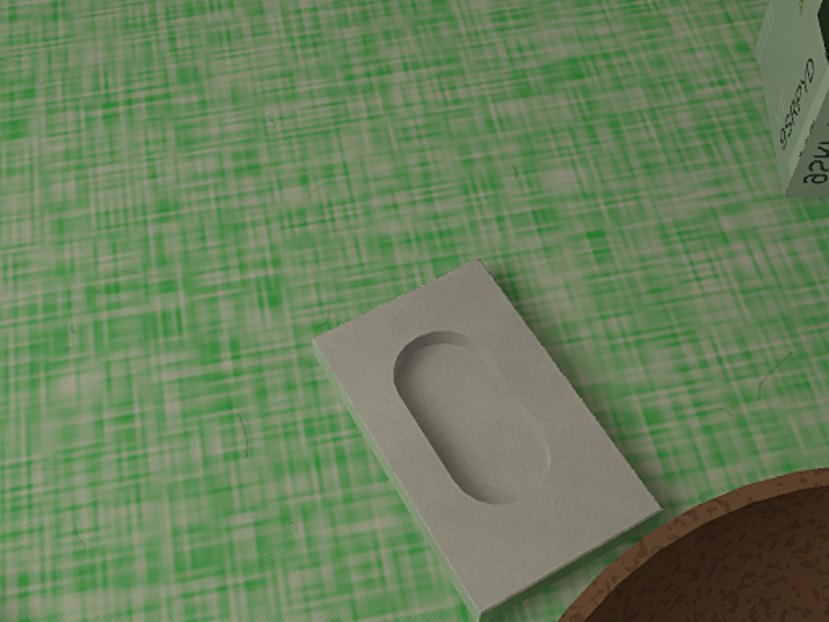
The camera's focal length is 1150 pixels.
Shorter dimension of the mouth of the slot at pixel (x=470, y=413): 1.0 inches
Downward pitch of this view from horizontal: 58 deg
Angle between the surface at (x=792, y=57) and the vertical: 0 deg
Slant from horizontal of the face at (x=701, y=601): 54 deg
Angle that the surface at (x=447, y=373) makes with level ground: 0 deg
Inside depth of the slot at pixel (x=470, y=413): 0.3 inches
